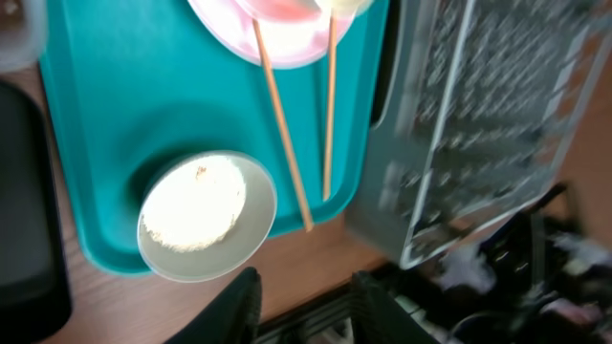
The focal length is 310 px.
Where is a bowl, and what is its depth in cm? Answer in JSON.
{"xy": [198, 266], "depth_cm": 28.6}
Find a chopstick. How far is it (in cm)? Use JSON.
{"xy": [304, 209], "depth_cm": 36.0}
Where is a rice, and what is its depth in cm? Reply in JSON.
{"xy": [194, 204], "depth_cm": 28.2}
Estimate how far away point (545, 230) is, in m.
0.379
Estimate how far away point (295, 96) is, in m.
0.319
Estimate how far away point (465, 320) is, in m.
0.456
